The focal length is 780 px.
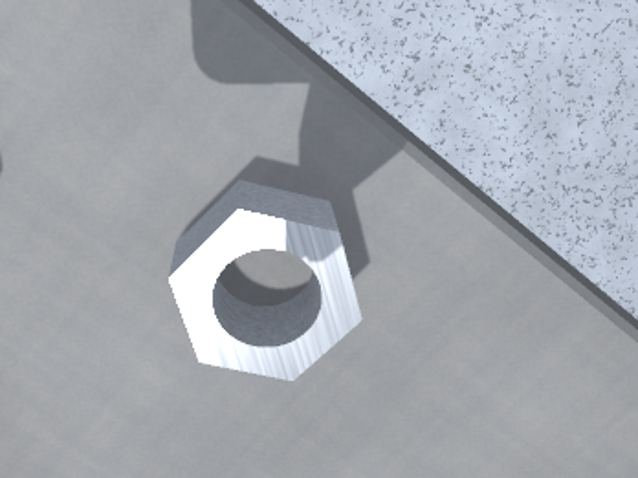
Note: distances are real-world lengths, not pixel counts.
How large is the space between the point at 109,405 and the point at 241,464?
0.109 ft

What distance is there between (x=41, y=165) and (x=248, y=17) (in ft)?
0.160

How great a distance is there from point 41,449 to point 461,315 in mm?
98

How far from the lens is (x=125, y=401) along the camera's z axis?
0.555ft

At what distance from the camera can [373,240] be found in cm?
16.0

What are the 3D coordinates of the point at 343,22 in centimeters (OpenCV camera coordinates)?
(2.7, -23.9, 86.4)

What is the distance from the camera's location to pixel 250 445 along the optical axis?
17.6cm

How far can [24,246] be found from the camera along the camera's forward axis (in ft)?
0.503

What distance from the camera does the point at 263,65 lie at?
0.473ft

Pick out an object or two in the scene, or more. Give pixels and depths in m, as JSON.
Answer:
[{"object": "nut", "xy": [264, 328], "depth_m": 0.154}]

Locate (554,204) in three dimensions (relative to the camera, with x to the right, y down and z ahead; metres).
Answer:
(0.287, -0.043, 0.970)

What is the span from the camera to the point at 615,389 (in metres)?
0.179

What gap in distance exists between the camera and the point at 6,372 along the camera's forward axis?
16.4 centimetres

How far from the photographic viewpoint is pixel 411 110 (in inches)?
35.78
